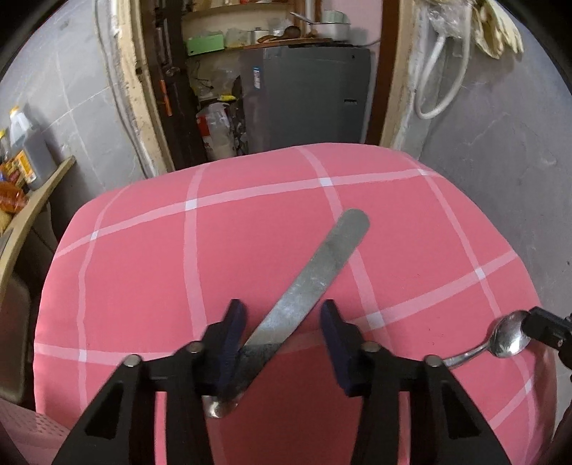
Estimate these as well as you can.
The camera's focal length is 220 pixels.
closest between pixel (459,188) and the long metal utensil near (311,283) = the long metal utensil near (311,283)
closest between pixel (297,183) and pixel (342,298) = pixel (342,298)
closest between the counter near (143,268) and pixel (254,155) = the counter near (143,268)
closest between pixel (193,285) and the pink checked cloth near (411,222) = pixel (193,285)
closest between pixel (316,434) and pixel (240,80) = pixel (316,434)
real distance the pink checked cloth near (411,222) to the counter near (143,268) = 19.7 cm
